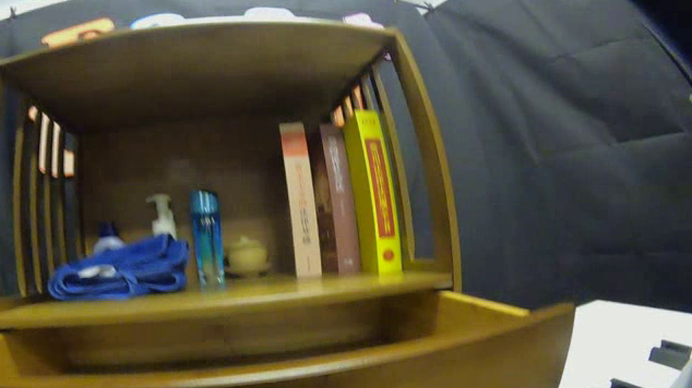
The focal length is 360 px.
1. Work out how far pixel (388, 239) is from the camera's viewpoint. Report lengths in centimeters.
approx. 54.2 cm
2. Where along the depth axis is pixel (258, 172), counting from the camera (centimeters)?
approx. 76.0 cm
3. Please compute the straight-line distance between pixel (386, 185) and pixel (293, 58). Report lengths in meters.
approx. 0.283 m
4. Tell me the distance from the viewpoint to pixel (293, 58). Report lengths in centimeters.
approx. 56.3 cm
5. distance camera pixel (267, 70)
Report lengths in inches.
approx. 23.2 in
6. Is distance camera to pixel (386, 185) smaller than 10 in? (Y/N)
N
